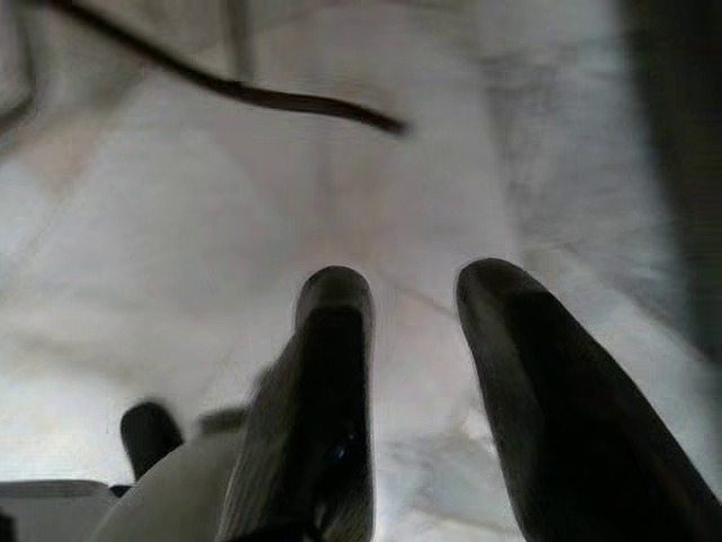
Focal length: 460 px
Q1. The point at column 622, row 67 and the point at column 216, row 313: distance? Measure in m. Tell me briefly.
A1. Estimated: 0.83 metres.

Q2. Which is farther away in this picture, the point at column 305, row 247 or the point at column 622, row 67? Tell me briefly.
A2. The point at column 622, row 67 lies farther out.

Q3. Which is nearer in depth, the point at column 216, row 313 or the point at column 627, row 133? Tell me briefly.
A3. Looks like the point at column 216, row 313.

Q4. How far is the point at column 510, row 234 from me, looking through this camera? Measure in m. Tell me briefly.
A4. It's roughly 0.66 metres from the lens.

